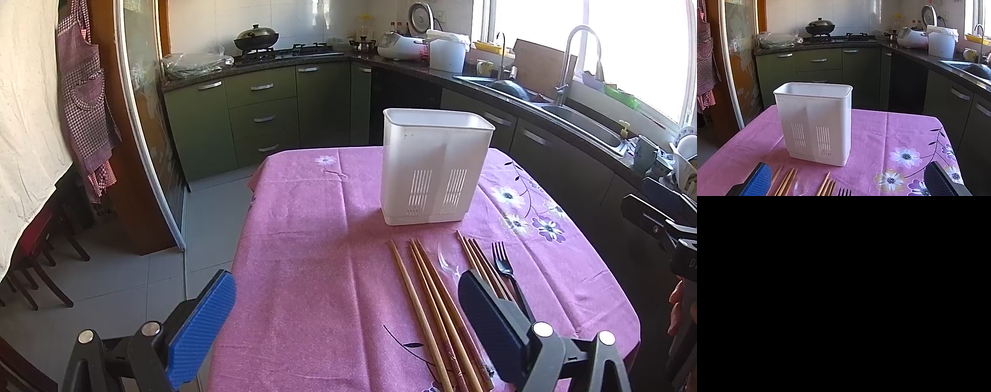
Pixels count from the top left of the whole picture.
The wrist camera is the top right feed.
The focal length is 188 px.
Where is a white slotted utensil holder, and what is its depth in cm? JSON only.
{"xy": [814, 122], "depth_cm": 33.7}
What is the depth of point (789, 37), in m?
1.741
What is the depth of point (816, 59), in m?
1.760
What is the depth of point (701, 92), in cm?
107.2
